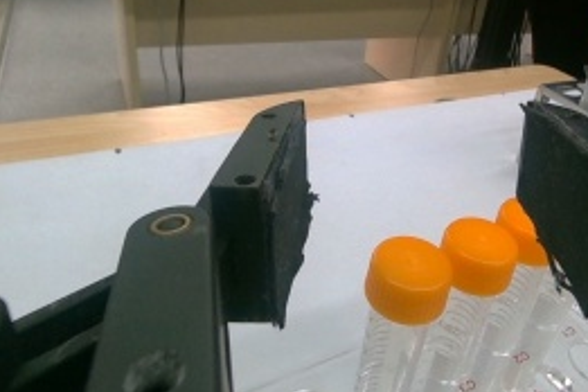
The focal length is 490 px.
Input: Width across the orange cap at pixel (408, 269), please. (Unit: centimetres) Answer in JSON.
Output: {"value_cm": 1.9}
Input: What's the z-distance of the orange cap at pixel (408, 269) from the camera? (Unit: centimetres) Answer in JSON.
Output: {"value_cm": 12.0}
